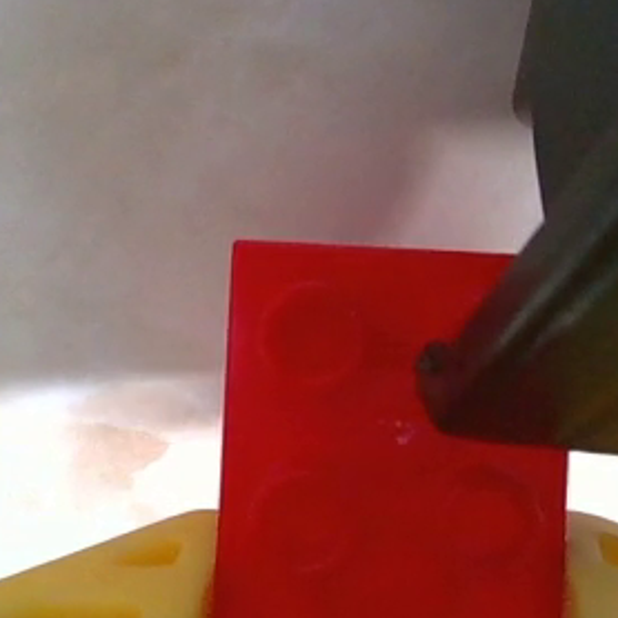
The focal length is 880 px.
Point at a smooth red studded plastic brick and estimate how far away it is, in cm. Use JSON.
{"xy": [390, 552], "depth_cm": 7.5}
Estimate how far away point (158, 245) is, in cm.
11.0
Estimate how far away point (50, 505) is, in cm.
11.9
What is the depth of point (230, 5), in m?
0.102
